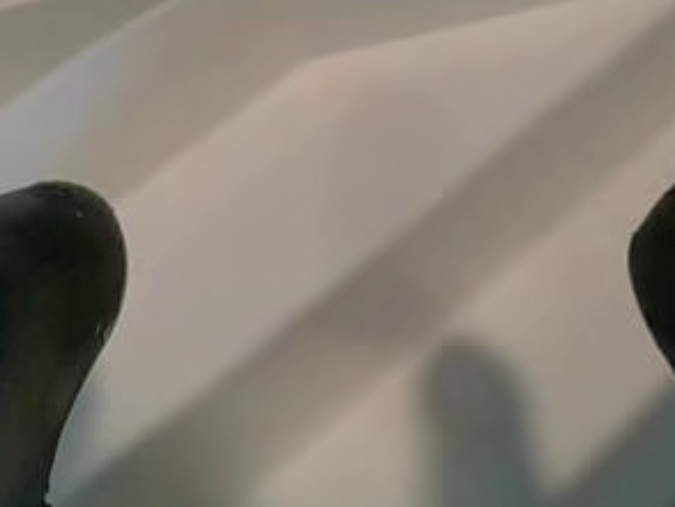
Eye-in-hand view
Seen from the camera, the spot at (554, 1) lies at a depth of 18 cm.
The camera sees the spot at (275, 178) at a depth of 17 cm.
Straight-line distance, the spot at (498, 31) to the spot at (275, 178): 5 cm.
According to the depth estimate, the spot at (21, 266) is 8 cm from the camera.
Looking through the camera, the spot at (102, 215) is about 10 cm away.
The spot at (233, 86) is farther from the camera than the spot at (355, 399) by 3 cm.
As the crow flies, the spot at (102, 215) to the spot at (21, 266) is 2 cm.
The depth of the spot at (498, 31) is 18 cm.
